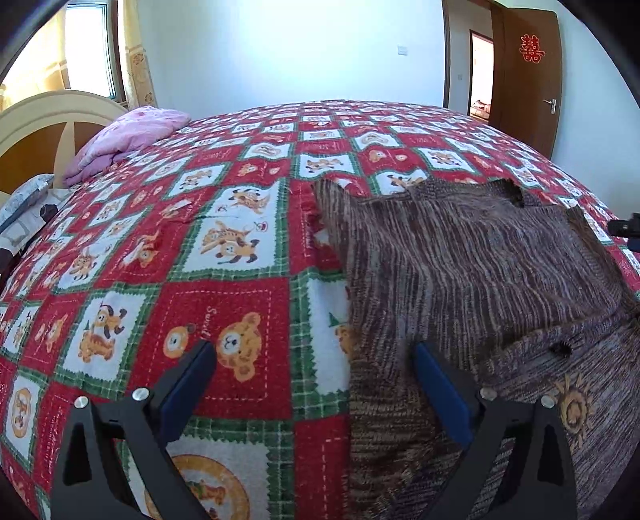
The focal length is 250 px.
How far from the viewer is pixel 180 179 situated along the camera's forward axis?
0.32 metres

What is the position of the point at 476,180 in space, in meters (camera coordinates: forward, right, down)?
(0.254, 0.216, -0.122)

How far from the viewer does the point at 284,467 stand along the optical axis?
0.08m

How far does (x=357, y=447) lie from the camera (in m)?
0.08

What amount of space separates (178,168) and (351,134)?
0.33 metres

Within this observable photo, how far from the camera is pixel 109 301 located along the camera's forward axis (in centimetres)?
14.2

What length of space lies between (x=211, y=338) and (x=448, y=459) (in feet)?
0.44

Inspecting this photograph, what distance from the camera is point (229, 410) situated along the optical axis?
0.10 m

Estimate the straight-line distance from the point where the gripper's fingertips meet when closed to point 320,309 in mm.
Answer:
17

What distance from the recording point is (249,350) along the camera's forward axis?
0.12m

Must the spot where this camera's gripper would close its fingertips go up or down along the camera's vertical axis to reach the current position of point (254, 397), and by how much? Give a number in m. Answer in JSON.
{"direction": "down", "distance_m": 0.025}

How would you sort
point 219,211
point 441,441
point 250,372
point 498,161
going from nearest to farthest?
point 441,441, point 250,372, point 219,211, point 498,161

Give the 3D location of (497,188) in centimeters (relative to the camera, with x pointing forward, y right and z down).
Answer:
(22.0, 22.3, -10.2)

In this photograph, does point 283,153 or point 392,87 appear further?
point 392,87

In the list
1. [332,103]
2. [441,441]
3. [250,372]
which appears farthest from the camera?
[332,103]

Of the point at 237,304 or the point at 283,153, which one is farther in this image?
the point at 283,153

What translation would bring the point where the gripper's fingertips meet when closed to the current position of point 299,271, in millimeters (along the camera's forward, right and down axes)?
(33, -9, -35)

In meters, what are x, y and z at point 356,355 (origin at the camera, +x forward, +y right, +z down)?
(0.111, 0.021, 0.040)

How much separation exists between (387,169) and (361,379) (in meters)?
0.26

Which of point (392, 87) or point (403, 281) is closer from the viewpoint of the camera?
point (403, 281)

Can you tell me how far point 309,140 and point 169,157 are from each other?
1.141 ft

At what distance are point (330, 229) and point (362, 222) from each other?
0.070 feet

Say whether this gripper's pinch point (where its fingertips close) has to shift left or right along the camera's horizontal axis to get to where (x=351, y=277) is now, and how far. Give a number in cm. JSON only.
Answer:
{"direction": "right", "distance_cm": 2.0}

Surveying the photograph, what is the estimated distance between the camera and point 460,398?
6.1cm

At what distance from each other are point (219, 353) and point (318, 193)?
13.5cm

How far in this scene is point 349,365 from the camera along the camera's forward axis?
11.2 centimetres

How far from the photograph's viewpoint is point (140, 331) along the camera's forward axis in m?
0.12
